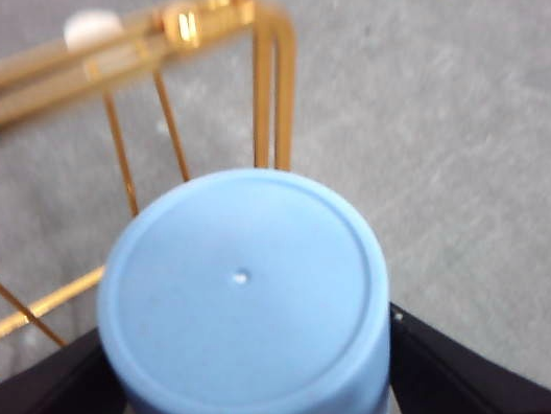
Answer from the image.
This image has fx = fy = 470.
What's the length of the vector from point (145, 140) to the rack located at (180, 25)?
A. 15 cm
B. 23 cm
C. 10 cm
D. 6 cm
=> B.
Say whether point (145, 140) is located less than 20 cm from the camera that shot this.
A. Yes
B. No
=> B.
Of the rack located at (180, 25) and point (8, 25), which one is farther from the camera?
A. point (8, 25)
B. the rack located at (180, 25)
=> A.
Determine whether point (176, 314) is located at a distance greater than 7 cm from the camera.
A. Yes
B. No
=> A.
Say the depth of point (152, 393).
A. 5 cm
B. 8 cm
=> B.
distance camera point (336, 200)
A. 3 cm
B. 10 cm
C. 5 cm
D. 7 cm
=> B.
